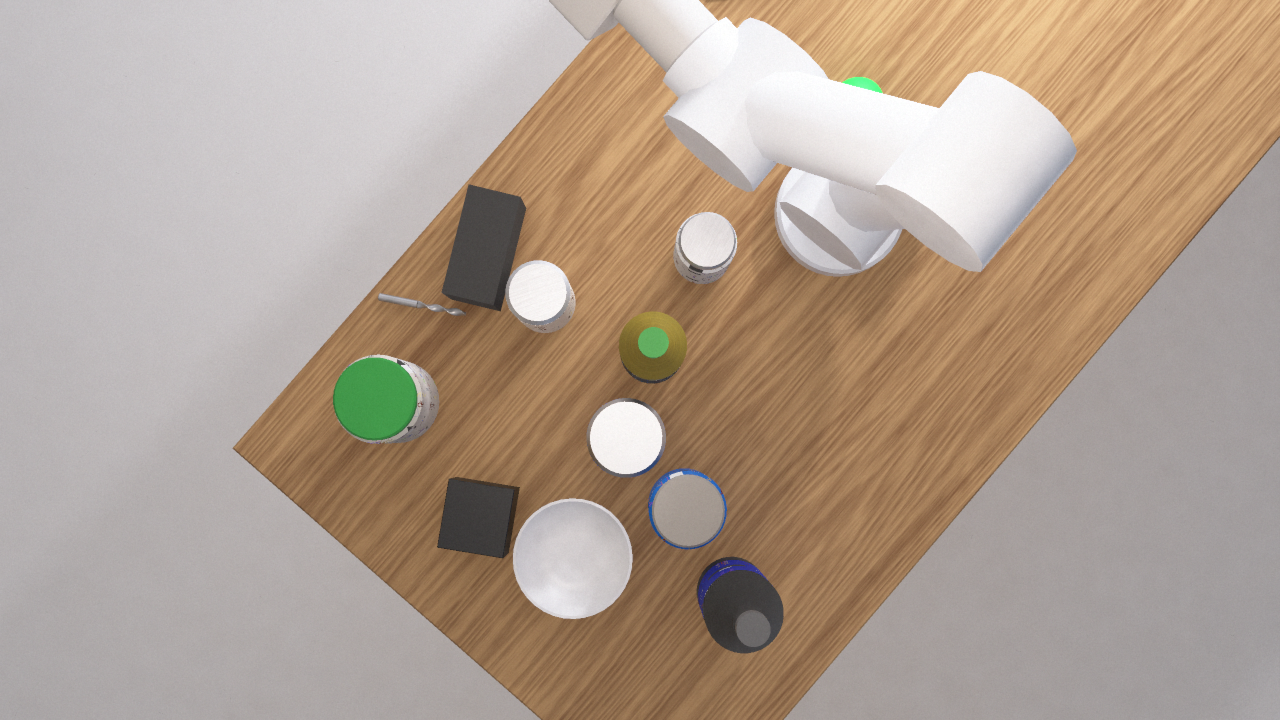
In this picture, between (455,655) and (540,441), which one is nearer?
(540,441)

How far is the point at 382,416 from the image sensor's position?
1.426m

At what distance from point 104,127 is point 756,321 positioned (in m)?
1.187

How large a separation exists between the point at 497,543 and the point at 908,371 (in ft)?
1.580

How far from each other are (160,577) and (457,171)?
2.500ft

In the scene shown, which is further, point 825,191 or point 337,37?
point 337,37

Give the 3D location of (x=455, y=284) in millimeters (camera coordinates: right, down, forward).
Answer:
(-192, -79, 1504)

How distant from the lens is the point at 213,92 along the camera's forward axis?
2223mm

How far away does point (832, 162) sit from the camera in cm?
119.0

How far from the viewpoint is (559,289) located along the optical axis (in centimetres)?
146.0

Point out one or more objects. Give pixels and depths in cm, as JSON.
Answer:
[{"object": "block", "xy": [484, 247], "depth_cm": 150.6}, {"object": "bowl", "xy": [572, 558], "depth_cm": 156.4}]

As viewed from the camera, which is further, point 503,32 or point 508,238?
point 503,32

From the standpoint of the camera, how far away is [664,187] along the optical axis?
1.588 m

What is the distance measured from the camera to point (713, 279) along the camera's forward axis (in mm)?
1546

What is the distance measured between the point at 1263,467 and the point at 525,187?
1281mm

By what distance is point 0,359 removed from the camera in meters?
2.202

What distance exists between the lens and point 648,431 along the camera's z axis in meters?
1.539

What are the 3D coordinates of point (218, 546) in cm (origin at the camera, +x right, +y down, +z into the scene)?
(-63.8, 28.2, 218.8)
